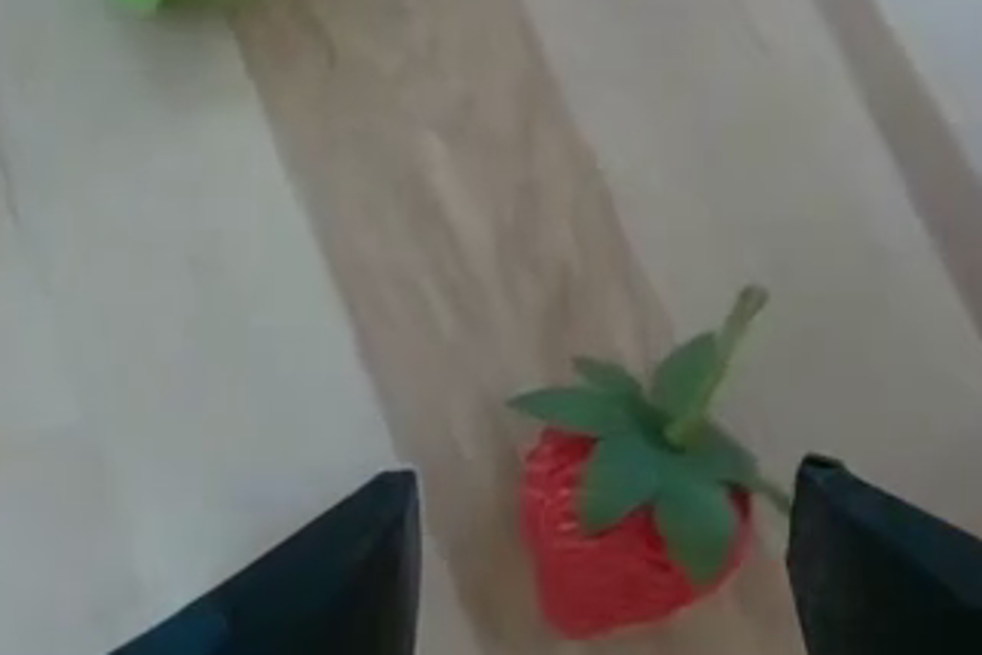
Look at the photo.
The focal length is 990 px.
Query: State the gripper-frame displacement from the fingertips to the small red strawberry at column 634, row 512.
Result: Right 0.006 meters / down 0.007 meters / forward 0.011 meters.
